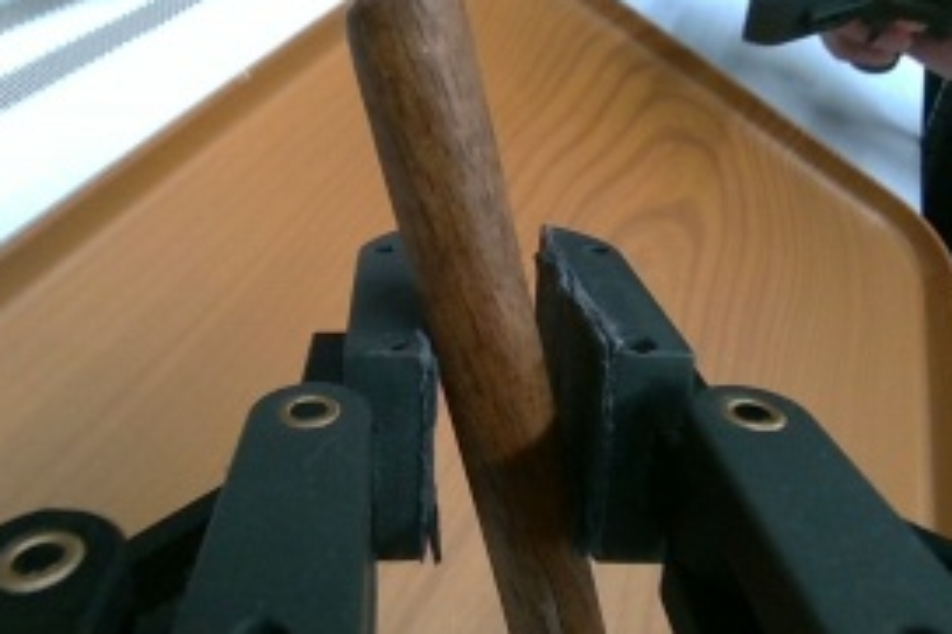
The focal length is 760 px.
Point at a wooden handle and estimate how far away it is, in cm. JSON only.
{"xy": [414, 54], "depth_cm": 7.3}
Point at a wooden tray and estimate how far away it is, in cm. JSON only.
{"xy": [64, 387], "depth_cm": 16.4}
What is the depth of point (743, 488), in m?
0.06
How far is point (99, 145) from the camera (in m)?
0.21
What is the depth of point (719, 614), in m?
0.07
